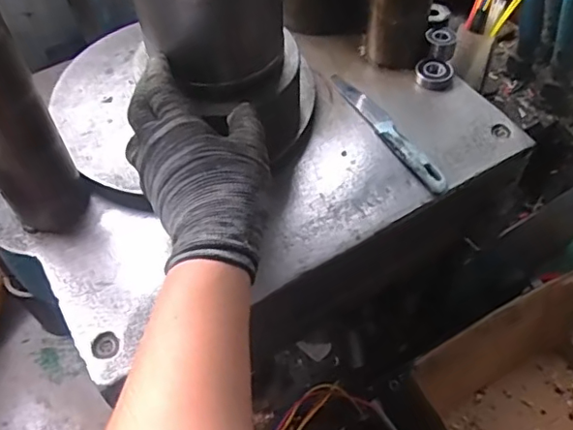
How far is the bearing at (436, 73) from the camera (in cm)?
60.3
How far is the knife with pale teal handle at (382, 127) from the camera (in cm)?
55.9
